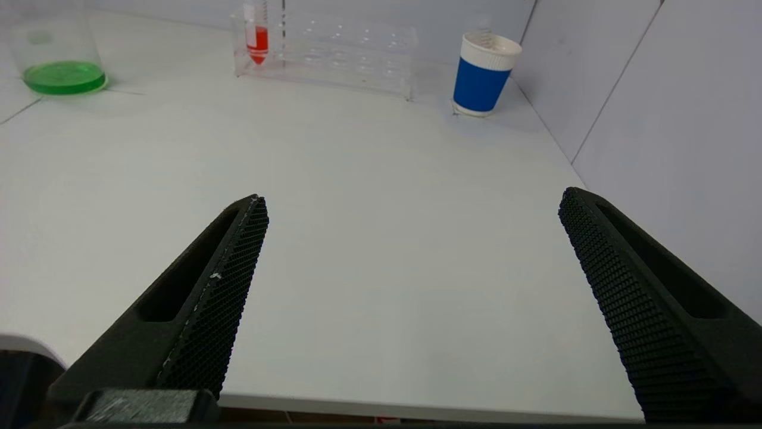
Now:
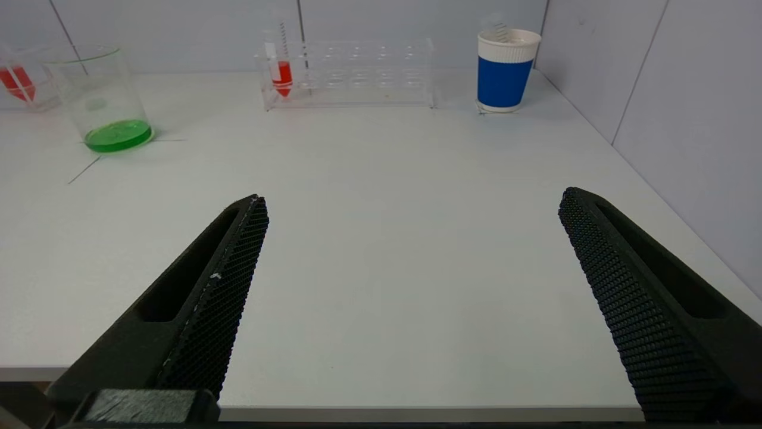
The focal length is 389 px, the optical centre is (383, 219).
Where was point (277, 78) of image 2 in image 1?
[253, 44]
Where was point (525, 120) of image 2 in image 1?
[495, 126]
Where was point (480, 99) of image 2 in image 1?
[455, 99]
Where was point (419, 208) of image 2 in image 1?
[386, 202]
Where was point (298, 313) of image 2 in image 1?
[254, 295]
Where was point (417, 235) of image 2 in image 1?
[382, 228]
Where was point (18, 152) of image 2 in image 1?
out of view
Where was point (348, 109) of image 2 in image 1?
[323, 88]
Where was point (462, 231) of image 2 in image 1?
[426, 230]
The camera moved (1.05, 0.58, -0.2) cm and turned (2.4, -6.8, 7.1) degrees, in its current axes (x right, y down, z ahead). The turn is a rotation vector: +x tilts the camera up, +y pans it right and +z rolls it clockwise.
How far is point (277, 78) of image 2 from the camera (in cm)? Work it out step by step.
In image 1: (253, 44)
Lens distortion: small
With the camera's turn undone = (253, 44) rotated by (-2.4, 6.8, -7.1) degrees = (286, 82)
Shift in x = 286 - 277 = 9 px, too small to triangulate
Depth by eye: about 52.4 cm
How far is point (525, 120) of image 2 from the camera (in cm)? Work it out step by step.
In image 1: (495, 126)
Lens distortion: small
With the camera's turn undone = (495, 126) rotated by (-2.4, 6.8, -7.1) degrees = (533, 123)
Shift in x = 533 - 525 = 8 px, too small to triangulate
Depth by eye: about 49.6 cm
